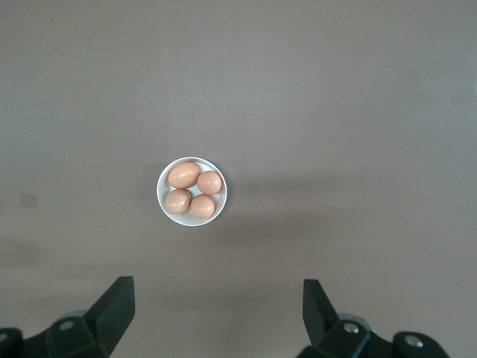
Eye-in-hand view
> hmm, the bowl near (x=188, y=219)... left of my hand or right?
Left!
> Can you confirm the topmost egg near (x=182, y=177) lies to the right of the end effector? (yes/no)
No.
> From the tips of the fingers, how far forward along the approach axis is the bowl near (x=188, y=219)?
About 13in along the axis.
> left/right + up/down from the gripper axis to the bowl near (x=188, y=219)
Go 3in to the left and 2in down.
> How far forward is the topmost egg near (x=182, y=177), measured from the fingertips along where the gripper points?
13in from the fingertips.
